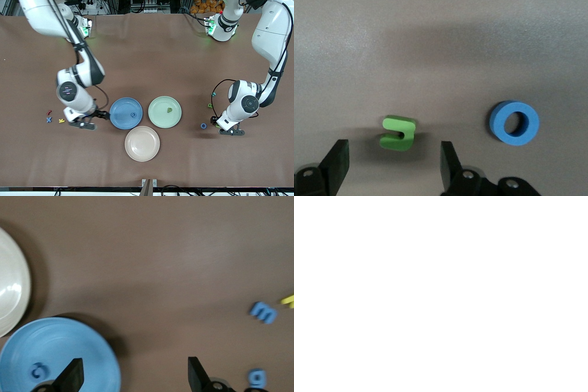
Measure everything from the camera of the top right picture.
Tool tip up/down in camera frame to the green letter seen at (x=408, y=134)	Up.
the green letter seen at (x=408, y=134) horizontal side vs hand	Right.
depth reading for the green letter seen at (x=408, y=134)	6.4 inches.
